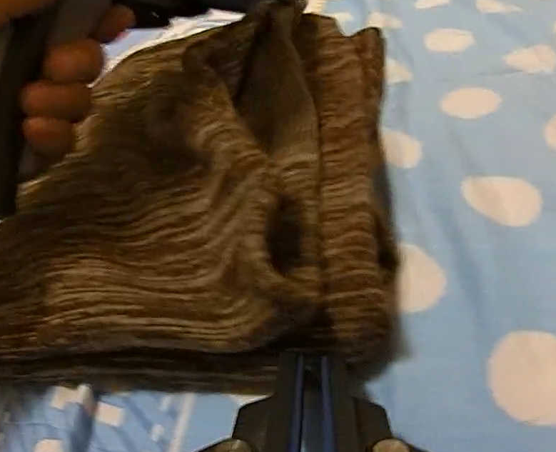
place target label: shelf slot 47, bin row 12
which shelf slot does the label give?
slot 47

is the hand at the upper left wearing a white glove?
No, the fingers at the upper left are bare.

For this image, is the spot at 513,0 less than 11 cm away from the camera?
Nope

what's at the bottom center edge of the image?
black gripper jaws

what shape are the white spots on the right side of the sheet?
roundish ovals

